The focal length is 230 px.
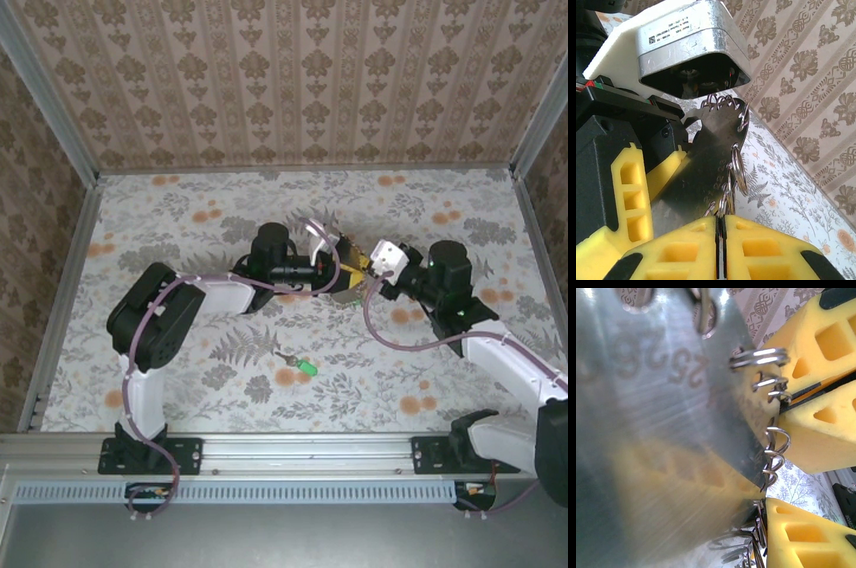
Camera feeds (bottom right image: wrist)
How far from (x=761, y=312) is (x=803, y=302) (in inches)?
3.56

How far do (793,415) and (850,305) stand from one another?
0.135 ft

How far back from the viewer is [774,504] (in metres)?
0.081

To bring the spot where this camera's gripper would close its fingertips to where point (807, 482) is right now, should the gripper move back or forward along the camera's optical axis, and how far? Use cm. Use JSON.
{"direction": "forward", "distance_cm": 33.5}

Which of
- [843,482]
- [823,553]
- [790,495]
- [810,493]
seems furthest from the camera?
[843,482]

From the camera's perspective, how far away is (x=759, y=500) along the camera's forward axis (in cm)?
8.6

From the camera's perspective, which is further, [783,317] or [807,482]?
[783,317]

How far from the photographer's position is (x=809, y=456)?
7.7 cm

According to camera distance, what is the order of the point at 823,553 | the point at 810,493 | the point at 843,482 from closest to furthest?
the point at 823,553 < the point at 810,493 < the point at 843,482

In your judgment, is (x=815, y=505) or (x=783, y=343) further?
(x=815, y=505)

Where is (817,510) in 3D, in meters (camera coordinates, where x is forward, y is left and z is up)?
(0.375, -0.169, -0.138)

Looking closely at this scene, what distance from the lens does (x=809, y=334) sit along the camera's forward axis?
0.217 ft

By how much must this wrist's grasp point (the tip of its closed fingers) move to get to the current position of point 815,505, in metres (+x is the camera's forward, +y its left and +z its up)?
(0.290, -0.167, -0.098)

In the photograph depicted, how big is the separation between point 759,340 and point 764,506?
0.511 meters

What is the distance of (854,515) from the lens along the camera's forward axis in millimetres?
387

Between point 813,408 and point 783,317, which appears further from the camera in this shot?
point 783,317

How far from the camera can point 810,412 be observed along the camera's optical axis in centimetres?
6.3

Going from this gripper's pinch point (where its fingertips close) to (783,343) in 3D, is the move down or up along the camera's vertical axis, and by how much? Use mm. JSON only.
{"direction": "up", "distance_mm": 60}

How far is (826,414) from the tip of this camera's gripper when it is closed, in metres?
0.056

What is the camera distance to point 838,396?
6.4 centimetres

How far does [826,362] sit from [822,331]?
12mm

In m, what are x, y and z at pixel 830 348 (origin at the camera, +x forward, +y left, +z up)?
(0.071, -0.036, 0.025)

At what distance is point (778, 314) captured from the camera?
49.8cm

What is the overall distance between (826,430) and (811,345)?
2.5 centimetres

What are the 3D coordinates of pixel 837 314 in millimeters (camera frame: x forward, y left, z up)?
(69, -37, 35)

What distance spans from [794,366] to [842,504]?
432mm

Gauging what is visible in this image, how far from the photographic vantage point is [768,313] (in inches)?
19.63
